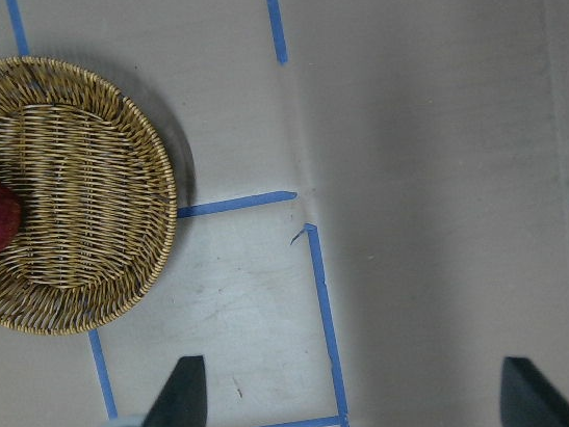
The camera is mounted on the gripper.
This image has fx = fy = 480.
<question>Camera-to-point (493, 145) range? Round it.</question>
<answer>around 43 centimetres</answer>
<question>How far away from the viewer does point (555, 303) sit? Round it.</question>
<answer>around 45 centimetres</answer>
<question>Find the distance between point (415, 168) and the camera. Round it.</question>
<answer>around 44 centimetres</answer>
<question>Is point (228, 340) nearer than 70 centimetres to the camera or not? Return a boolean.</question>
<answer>true</answer>
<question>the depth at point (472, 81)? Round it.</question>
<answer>around 43 centimetres</answer>
